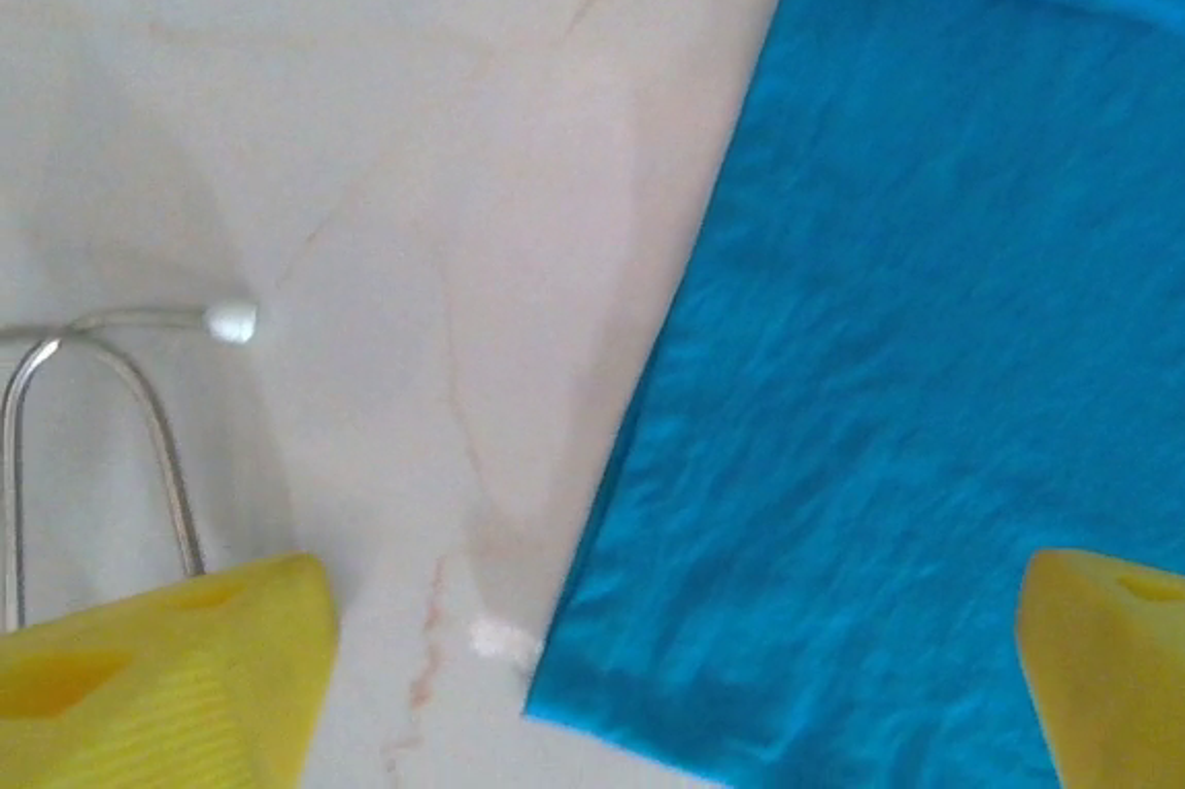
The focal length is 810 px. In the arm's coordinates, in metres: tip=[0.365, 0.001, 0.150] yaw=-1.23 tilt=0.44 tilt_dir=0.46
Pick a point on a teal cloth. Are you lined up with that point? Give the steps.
Teal cloth: at (992, 316)
Spot straight below the gripper: (698, 418)
Error right in the image ≈ 0.078 m
Error up in the image ≈ 0.028 m
Image right, in the arm's axes = (cos(yaw), sin(yaw)) = (cos(-1.23), sin(-1.23)) = (0.334, -0.942)
Image up, in the arm's axes = (-sin(yaw), cos(yaw)) = (0.942, 0.334)
Move = error right × image right + error up × image up = 0.078 × (0.334, -0.942) + 0.028 × (0.942, 0.334) = (0.052, -0.064) m
Target = tip + move = (0.365, 0.001) + (0.052, -0.064) = (0.417, -0.063) m
Length of the move = √(0.052² + (-0.064)²) = 0.082 m
Lined up (within 0.02 m)? 0.082 ≥ 0.02, so no
